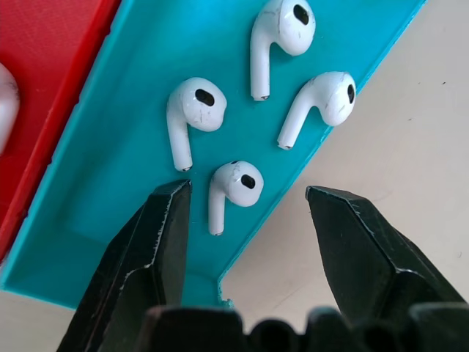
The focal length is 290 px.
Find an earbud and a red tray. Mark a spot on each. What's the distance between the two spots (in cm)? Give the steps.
Earbud: at (198, 103), depth ≈ 8.2 cm
Red tray: at (51, 38), depth ≈ 7.7 cm
Gap in the image plane ≈ 4.2 cm
Depth gap = 8.2 - 7.7 = 0.5 cm
Distance = sqrt(gap in the image plane^2 + depth gap^2) = sqrt(4.2^2 + 0.5^2) = 4.2 cm
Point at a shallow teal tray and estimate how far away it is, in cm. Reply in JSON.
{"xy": [111, 159], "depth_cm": 9.4}
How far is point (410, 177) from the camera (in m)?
0.116
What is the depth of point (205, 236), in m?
0.112
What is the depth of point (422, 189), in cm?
11.9
